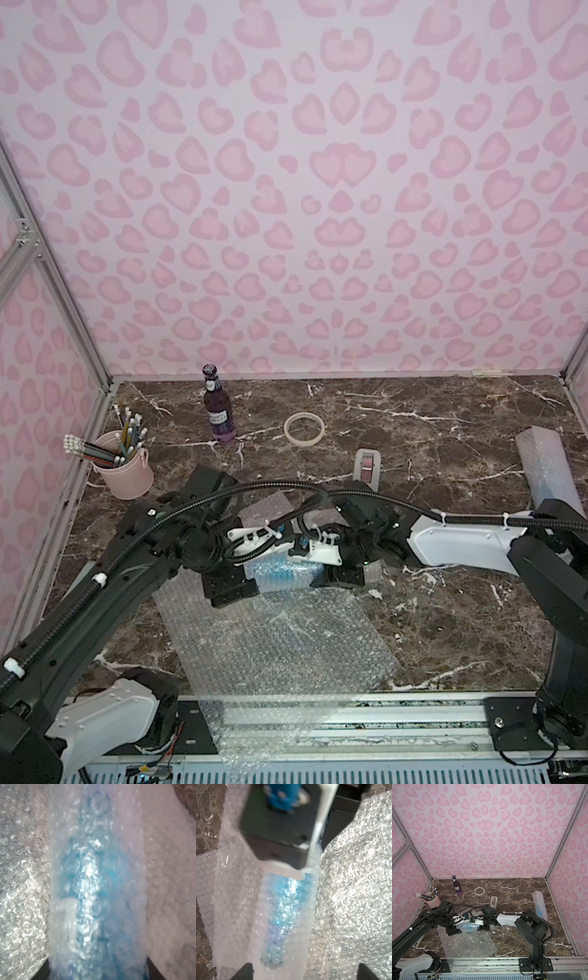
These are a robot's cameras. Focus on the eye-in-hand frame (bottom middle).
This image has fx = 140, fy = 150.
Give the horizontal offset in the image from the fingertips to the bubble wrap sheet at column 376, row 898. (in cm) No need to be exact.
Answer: right 11 cm
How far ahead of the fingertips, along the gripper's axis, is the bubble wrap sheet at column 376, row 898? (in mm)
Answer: 120 mm
